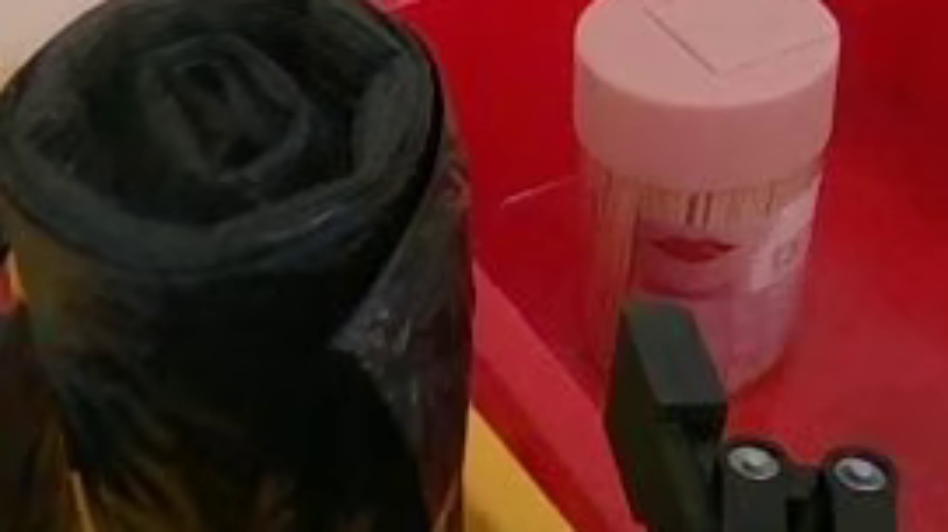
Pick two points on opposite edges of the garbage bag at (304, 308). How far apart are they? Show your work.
True size ≈ 3.9 cm
Edges: (32, 330), (471, 295)
Size in pixels = √((471 − 32)² + (330 − 295)²) = 440 px
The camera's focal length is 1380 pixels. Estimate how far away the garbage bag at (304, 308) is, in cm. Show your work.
Depth = focal length × true size ÷ size in pixels = 1380 × 3.9 ÷ 440 = 12.2 cm
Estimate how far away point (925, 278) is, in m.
0.33
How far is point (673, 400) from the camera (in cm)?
14.6
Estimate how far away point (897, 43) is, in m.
0.37
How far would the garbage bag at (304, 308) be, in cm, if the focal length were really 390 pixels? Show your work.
Depth = focal length × true size ÷ size in pixels = 390 × 3.9 ÷ 440 = 3.5 cm
